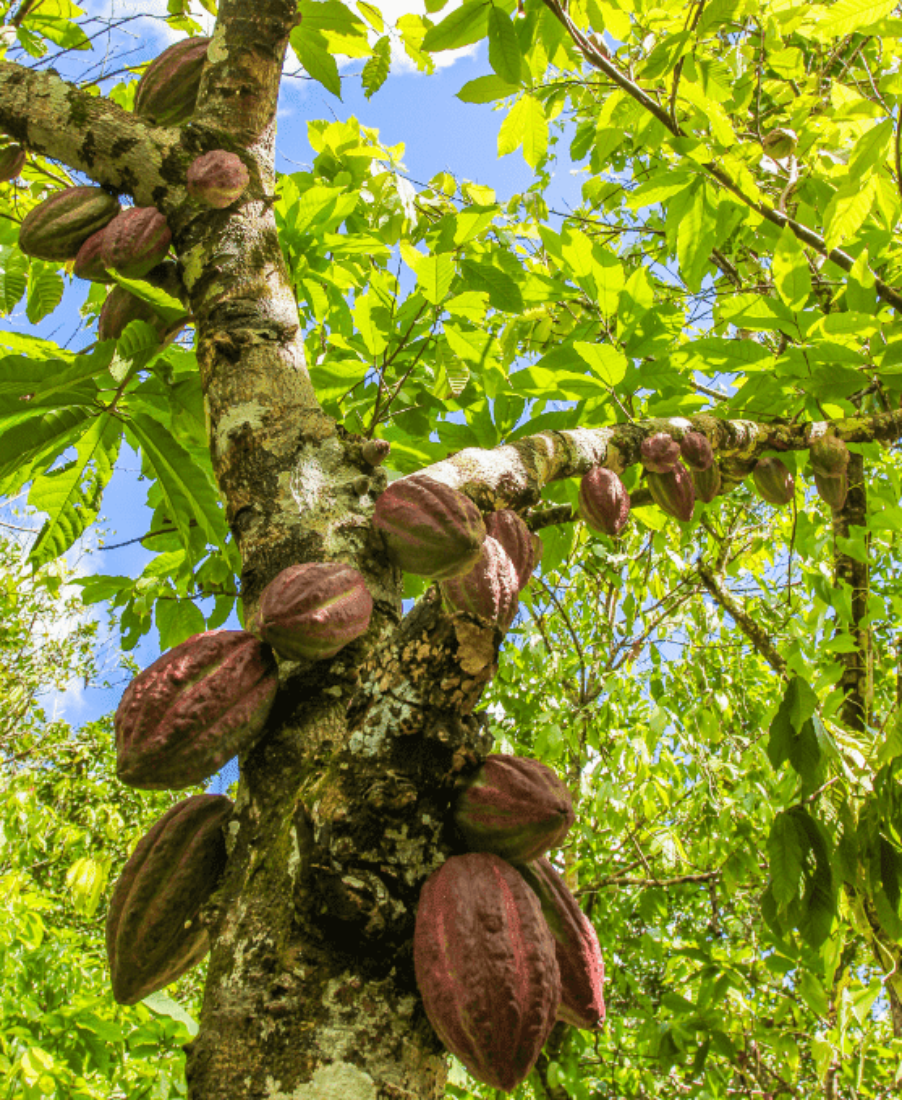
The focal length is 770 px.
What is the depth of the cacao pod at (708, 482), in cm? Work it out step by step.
Edges: (711, 464), (711, 500)
True span ≈ 7.7 cm
Span in pixels = 500 − 464 = 36 px
Distance = focal length × true span ÷ span in pixels = 770 × 7.7 ÷ 36 = 164.7 cm
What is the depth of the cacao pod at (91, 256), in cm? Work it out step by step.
Edges: (103, 228), (103, 283)
True span ≈ 9.3 cm
Span in pixels = 283 − 228 = 55 px
Distance = focal length × true span ÷ span in pixels = 770 × 9.3 ÷ 55 = 130.2 cm
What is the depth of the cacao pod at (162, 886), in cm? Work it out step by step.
Edges: (186, 798), (146, 996)
True span ≈ 20.3 cm
Span in pixels = √((186 − 146)² + (996 − 798)²) = 202 px
Distance = focal length × true span ÷ span in pixels = 770 × 20.3 ÷ 202 = 77.4 cm
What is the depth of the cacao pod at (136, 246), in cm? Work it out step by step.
Edges: (136, 207), (136, 278)
True span ≈ 11.2 cm
Span in pixels = 278 − 207 = 71 px
Distance = focal length × true span ÷ span in pixels = 770 × 11.2 ÷ 71 = 121.5 cm
